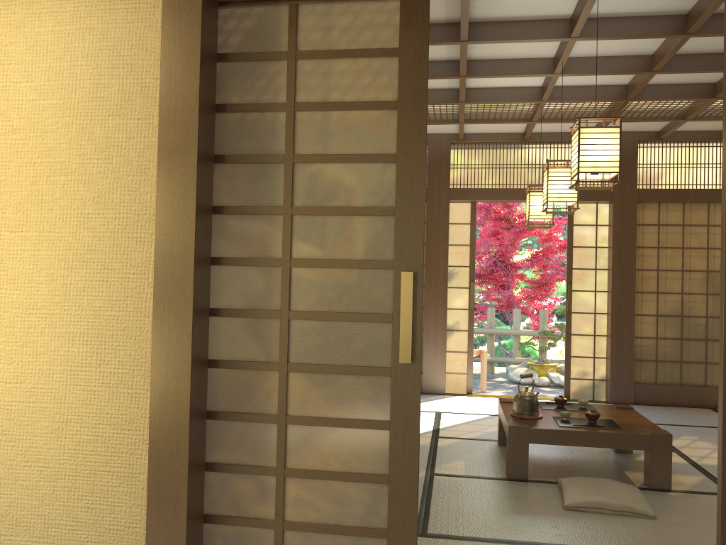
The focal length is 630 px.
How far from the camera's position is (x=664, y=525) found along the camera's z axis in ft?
10.9

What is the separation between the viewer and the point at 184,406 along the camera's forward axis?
6.67ft

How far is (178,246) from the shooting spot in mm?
2049

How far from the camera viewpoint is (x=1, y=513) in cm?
218

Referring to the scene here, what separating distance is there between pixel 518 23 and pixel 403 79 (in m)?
2.49

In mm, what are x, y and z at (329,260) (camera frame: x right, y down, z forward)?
(-115, -42, 2150)

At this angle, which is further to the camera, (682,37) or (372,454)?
(682,37)

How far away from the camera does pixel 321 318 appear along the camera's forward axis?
7.06ft

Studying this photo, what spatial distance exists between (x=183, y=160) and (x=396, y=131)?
71 centimetres

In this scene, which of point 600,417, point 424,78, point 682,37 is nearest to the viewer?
point 424,78

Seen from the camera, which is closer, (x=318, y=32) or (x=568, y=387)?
(x=318, y=32)

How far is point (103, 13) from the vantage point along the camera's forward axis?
7.09 ft

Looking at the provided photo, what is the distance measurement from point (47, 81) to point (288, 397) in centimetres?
138

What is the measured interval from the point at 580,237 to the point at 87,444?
20.2ft

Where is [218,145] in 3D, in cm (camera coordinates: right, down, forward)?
(-51, -45, 222)

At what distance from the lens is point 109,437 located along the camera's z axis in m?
2.12

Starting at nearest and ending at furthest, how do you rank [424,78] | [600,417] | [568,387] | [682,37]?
[424,78]
[682,37]
[600,417]
[568,387]

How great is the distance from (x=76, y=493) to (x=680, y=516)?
3094 mm

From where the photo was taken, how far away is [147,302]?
211 cm

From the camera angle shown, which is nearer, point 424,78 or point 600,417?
point 424,78

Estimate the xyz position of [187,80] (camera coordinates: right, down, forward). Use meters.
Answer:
(-0.57, -0.63, 2.06)

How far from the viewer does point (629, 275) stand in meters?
6.89

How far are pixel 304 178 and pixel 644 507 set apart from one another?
2722 mm
